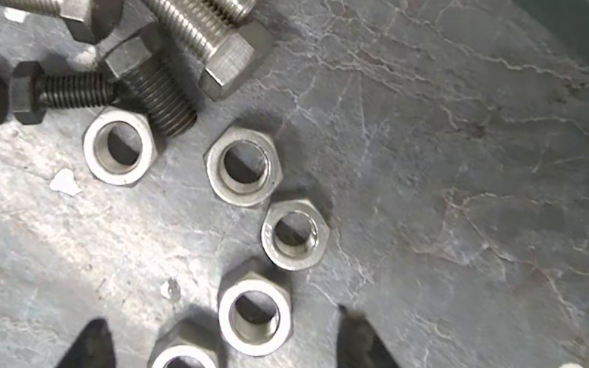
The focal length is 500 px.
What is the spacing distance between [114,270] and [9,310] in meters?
0.041

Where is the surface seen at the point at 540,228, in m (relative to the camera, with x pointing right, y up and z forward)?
(0.078, -0.011, 0.186)

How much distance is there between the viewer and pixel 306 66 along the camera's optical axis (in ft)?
0.560

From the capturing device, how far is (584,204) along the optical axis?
0.186m

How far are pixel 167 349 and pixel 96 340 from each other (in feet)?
0.282

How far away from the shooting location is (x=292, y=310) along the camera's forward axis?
7.39 inches

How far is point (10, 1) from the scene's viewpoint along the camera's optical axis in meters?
0.147

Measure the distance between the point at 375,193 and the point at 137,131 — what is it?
82mm

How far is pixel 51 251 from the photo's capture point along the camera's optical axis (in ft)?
0.584

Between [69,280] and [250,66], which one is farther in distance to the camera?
[69,280]

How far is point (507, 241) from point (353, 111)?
2.49 inches

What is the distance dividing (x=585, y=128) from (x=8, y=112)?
0.640 ft

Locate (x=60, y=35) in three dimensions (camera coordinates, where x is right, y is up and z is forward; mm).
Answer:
(-82, 48, 162)

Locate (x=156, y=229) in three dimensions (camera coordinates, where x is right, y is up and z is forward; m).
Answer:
(-0.049, -0.014, 0.179)

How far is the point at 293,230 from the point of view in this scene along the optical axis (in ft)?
0.596

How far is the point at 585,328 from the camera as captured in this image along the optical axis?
0.636 feet

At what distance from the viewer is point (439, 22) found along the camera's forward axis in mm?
171

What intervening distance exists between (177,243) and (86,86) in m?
0.060

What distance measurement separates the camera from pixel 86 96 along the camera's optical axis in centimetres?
15.6

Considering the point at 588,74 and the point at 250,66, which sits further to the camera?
the point at 588,74

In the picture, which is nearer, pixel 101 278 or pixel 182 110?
pixel 182 110
